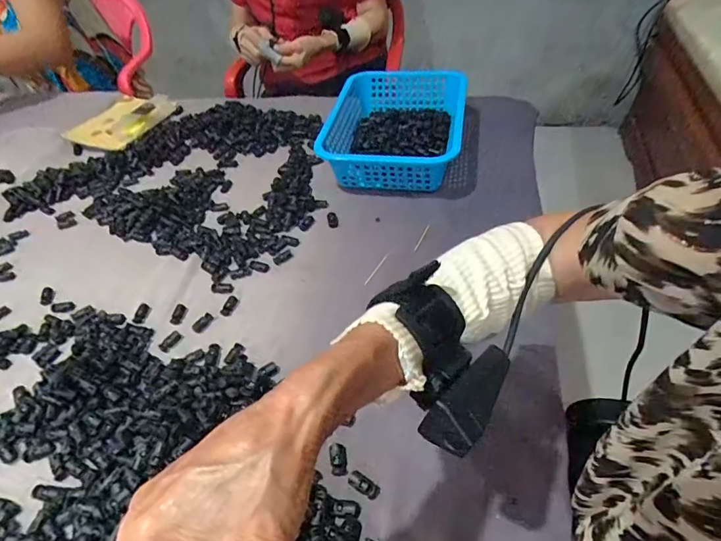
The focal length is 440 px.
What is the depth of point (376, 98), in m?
0.727
